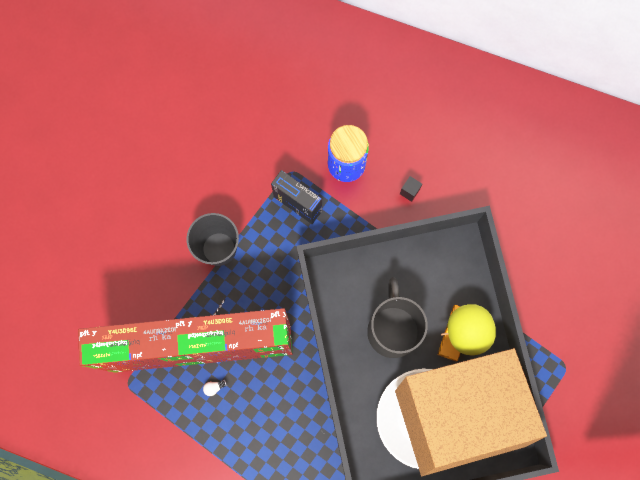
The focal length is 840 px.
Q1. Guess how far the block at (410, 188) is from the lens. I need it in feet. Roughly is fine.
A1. Approx. 4 feet.

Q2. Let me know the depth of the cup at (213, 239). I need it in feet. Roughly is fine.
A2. Approx. 4 feet.

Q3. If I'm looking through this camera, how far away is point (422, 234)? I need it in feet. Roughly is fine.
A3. Approx. 4 feet.

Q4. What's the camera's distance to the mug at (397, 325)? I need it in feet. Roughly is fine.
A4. Approx. 4 feet.

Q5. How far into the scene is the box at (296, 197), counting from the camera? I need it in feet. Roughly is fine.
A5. Approx. 4 feet.

